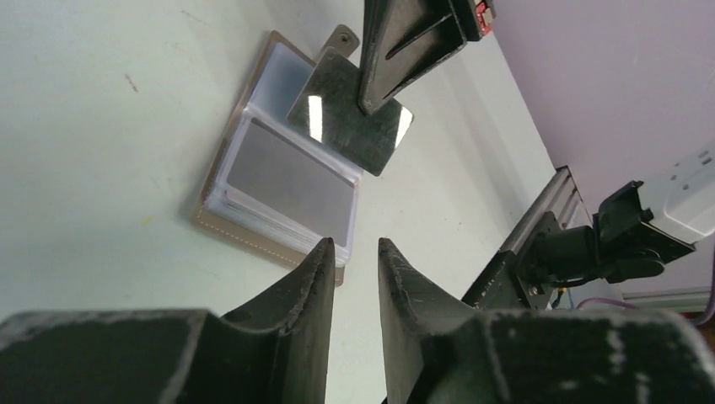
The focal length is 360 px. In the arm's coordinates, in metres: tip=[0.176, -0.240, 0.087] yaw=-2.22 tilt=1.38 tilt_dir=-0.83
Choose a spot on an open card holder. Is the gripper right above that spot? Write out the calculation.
Open card holder: pixel (278, 180)
Where the gripper would land: (258, 279)
Error right in the image ~ -0.002 m
Error up in the image ~ 0.056 m
Image right, in the arm's axes = (cos(yaw), sin(yaw)) = (cos(-2.22), sin(-2.22)) = (-0.605, -0.797)
Image up, in the arm's axes = (-sin(yaw), cos(yaw)) = (0.797, -0.605)
Move = error right * image right + error up * image up = -0.002 * (-0.605, -0.797) + 0.056 * (0.797, -0.605) = (0.046, -0.032) m
Goal = tip + move = (0.176, -0.240) + (0.046, -0.032) = (0.222, -0.272) m
Distance to move = sqrt(0.046**2 + (-0.032)**2) = 0.056 m
Lined up (within 0.02 m)? 0.056 >= 0.02, so no
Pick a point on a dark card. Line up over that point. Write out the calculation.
Dark card: pixel (341, 127)
Where the gripper would land: (258, 279)
Error right in the image ~ 0.031 m
Error up in the image ~ 0.103 m
Image right, in the arm's axes = (cos(yaw), sin(yaw)) = (cos(-2.22), sin(-2.22)) = (-0.605, -0.797)
Image up, in the arm's axes = (-sin(yaw), cos(yaw)) = (0.797, -0.605)
Move = error right * image right + error up * image up = 0.031 * (-0.605, -0.797) + 0.103 * (0.797, -0.605) = (0.063, -0.087) m
Goal = tip + move = (0.176, -0.240) + (0.063, -0.087) = (0.239, -0.327) m
Distance to move = sqrt(0.063**2 + (-0.087)**2) = 0.107 m
Lined up to begin with (within 0.02 m)? 0.107 >= 0.02, so no
